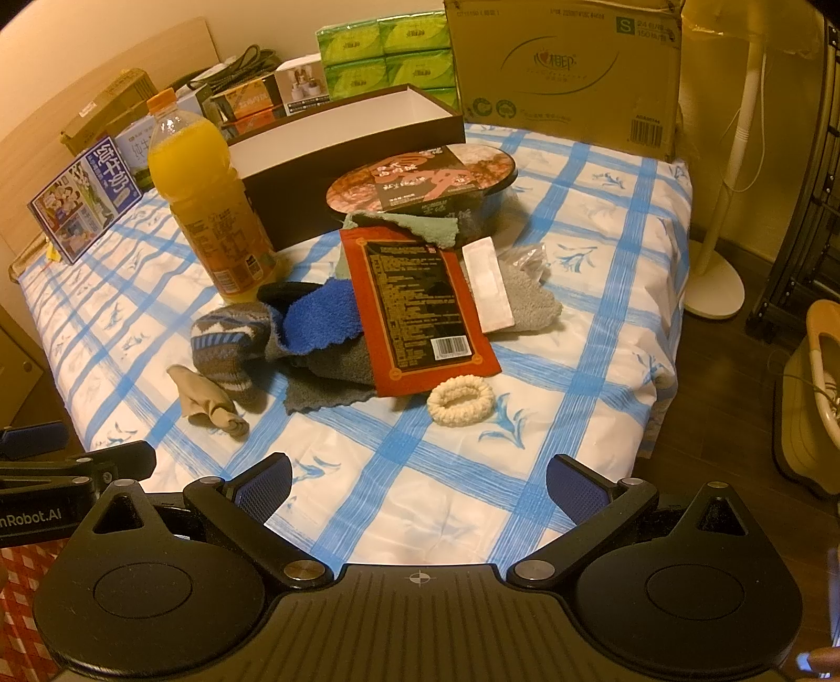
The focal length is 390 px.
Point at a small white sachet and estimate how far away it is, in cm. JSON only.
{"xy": [487, 283], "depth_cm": 35.0}
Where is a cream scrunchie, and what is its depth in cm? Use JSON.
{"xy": [461, 402], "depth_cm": 32.0}
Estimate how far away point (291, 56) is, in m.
1.225
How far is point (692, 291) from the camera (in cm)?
89.5
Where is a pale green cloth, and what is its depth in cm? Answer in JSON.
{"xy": [420, 224], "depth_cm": 35.6}
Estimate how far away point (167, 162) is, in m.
0.289
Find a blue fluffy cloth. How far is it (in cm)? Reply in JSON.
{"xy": [319, 315], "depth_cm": 30.8}
